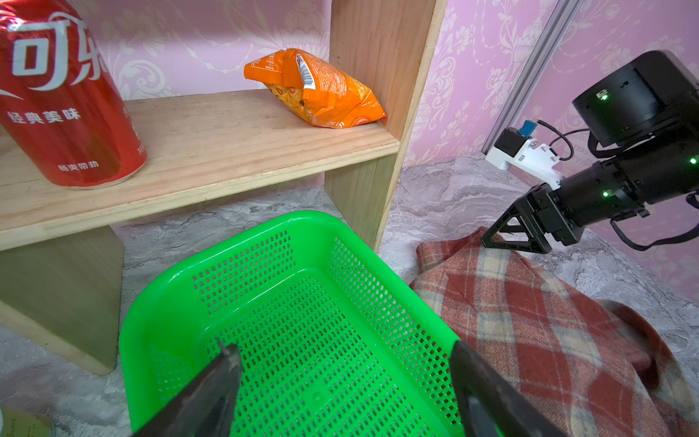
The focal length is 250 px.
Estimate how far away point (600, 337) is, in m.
0.33
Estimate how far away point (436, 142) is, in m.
0.68
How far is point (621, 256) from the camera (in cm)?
50.9
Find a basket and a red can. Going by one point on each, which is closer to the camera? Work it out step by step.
Basket: at (302, 218), depth ≈ 36.7 cm
Red can: at (63, 94), depth ≈ 15.0 cm
Depths: 15.0 < 36.7
Closer to the camera: red can
